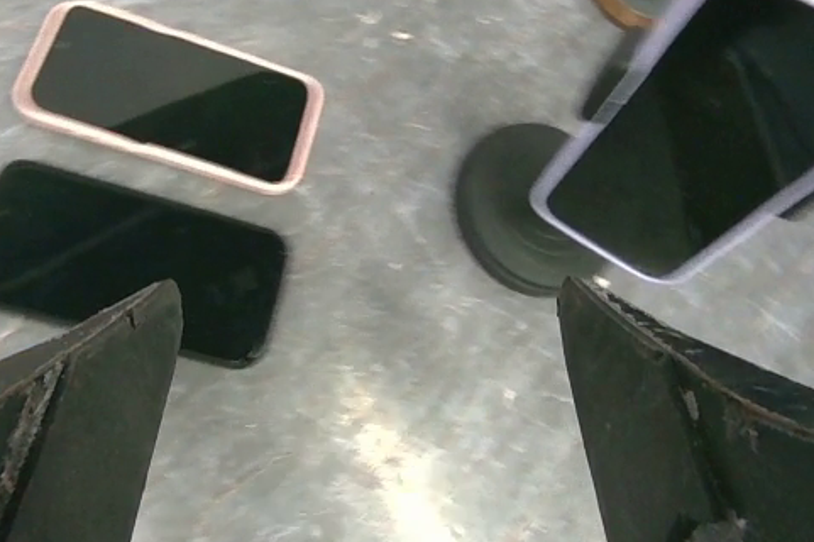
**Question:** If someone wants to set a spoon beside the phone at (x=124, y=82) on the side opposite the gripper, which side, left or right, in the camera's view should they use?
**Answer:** left

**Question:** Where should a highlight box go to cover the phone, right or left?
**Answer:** left

